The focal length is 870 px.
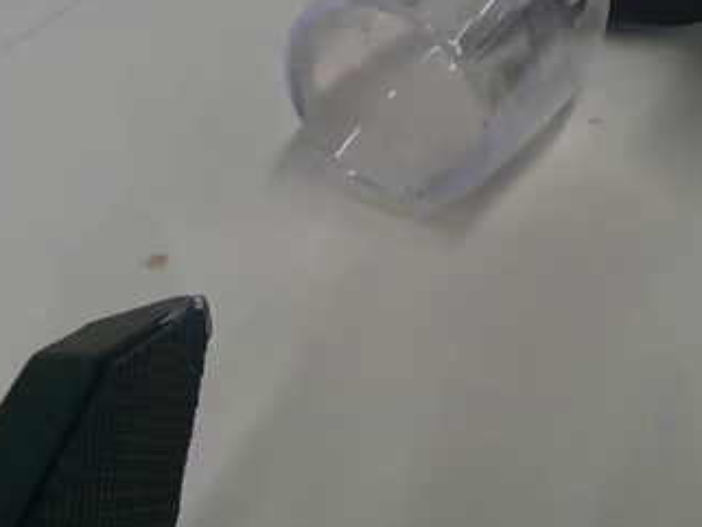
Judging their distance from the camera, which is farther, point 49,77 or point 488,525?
point 49,77

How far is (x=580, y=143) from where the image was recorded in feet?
0.802

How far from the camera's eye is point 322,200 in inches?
9.28

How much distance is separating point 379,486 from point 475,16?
0.110 m

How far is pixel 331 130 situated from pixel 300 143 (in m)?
0.019

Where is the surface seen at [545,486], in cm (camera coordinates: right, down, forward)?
(3.9, 4.4, 17.0)

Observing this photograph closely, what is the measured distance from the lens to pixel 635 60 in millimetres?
268

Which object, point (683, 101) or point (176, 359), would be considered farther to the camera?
point (683, 101)

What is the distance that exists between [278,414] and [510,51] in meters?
0.102

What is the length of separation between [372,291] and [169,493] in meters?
0.125

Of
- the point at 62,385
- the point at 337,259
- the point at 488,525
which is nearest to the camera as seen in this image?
the point at 62,385

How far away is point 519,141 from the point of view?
22.8 cm

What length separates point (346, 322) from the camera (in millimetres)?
206

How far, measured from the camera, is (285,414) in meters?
0.189

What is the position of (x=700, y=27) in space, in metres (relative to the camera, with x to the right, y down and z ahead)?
(0.116, -0.079, 0.276)

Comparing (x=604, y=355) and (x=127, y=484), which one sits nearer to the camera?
(x=127, y=484)

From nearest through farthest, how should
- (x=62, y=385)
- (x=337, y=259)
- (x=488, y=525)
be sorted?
(x=62, y=385) → (x=488, y=525) → (x=337, y=259)

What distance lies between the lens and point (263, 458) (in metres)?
0.181

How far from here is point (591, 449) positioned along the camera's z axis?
0.173 meters

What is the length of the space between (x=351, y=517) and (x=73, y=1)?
0.227m

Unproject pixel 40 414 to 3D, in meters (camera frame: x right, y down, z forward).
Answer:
(-0.025, 0.012, 0.072)

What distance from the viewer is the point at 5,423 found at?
2.83 inches

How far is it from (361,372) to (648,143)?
11.2 centimetres
